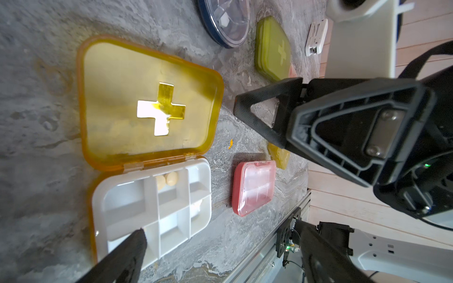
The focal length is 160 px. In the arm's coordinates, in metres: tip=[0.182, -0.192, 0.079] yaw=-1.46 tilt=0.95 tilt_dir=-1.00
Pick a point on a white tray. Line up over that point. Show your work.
White tray: pixel (152, 203)
Spot straight below the gripper: (172, 208)
Error right in the image: about -0.014 m
Error up in the image: about 0.008 m
Image right, in the arm's axes = (cos(yaw), sin(yaw)) = (cos(-1.46), sin(-1.46)) = (0.111, -0.994)
Image up, in the arm's axes = (-sin(yaw), cos(yaw)) = (0.994, 0.111)
Move = error right * image right + error up * image up = -0.014 * (0.111, -0.994) + 0.008 * (0.994, 0.111) = (0.006, 0.015) m
Target = tip + move = (0.182, -0.192) + (0.006, 0.015) = (0.188, -0.177) m
Length of the move = sqrt(0.006^2 + 0.015^2) = 0.016 m
Lined up before the move (within 0.02 m)? 0.016 < 0.02, so yes
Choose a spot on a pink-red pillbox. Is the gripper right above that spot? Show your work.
Pink-red pillbox: pixel (253, 186)
Spot straight below the gripper: (172, 208)
Error right in the image: about 0.120 m
Error up in the image: about -0.014 m (as if seen from straight overhead; perspective puts the point's pixel above the landing spot)
Image right, in the arm's axes = (cos(yaw), sin(yaw)) = (cos(-1.46), sin(-1.46)) = (0.111, -0.994)
Image up, in the arm's axes = (-sin(yaw), cos(yaw)) = (0.994, 0.111)
Move = error right * image right + error up * image up = 0.120 * (0.111, -0.994) + (-0.014) * (0.994, 0.111) = (-0.001, -0.121) m
Target = tip + move = (0.182, -0.192) + (-0.001, -0.121) = (0.181, -0.313) m
Length of the move = sqrt((-0.001)^2 + (-0.121)^2) = 0.121 m
Lined up (within 0.02 m)? 0.121 >= 0.02, so no
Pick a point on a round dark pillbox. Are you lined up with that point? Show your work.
Round dark pillbox: pixel (225, 19)
Spot straight below the gripper: (172, 208)
Error right in the image: about 0.061 m
Error up in the image: about 0.157 m
Image right, in the arm's axes = (cos(yaw), sin(yaw)) = (cos(-1.46), sin(-1.46)) = (0.111, -0.994)
Image up, in the arm's axes = (-sin(yaw), cos(yaw)) = (0.994, 0.111)
Move = error right * image right + error up * image up = 0.061 * (0.111, -0.994) + 0.157 * (0.994, 0.111) = (0.163, -0.043) m
Target = tip + move = (0.182, -0.192) + (0.163, -0.043) = (0.345, -0.235) m
Length of the move = sqrt(0.163^2 + (-0.043)^2) = 0.169 m
Lined up (within 0.02 m)? 0.169 >= 0.02, so no
